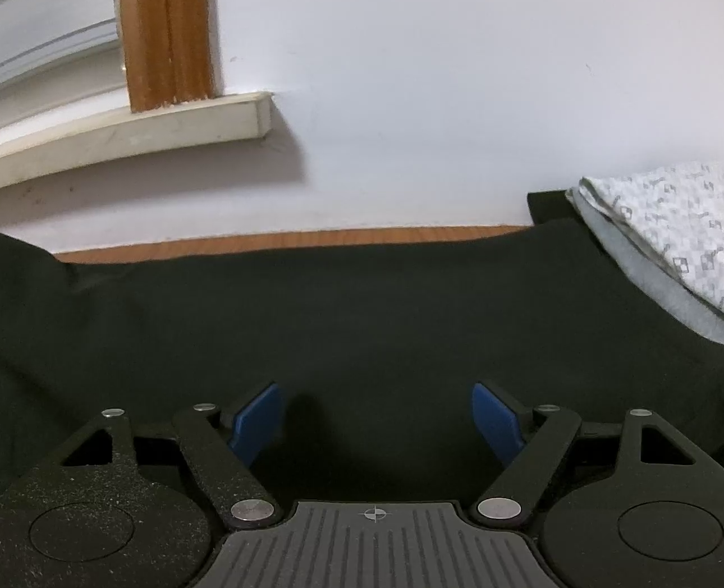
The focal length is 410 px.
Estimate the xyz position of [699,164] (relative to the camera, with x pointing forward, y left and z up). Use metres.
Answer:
(0.262, -0.289, 0.110)

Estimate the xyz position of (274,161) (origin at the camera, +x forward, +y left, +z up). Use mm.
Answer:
(303, 66, 99)

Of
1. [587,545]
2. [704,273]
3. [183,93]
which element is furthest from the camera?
[183,93]

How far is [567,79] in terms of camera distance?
266mm

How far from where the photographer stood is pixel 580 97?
0.273 meters

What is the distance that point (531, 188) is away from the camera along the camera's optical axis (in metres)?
0.314

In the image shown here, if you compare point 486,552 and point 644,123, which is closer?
point 486,552

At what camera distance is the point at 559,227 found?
0.854ft

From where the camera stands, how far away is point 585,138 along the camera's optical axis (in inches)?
11.42

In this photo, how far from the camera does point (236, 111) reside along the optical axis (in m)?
0.251

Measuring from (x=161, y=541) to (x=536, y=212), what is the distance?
330mm

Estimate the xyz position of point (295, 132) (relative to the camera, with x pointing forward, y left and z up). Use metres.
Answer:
(0.291, 0.050, 0.118)

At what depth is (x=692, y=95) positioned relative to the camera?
9.98 inches

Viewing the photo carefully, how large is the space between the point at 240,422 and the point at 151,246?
0.290 meters

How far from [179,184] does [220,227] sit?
0.050m

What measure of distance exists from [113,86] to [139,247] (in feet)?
0.547

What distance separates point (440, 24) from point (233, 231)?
0.227 meters

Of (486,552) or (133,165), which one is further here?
(133,165)

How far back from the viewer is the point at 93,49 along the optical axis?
0.288 meters

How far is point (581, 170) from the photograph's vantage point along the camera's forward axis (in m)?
0.304

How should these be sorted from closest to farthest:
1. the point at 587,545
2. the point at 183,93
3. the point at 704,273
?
the point at 587,545
the point at 704,273
the point at 183,93

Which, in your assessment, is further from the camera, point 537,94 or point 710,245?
point 537,94

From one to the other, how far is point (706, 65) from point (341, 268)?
365 mm
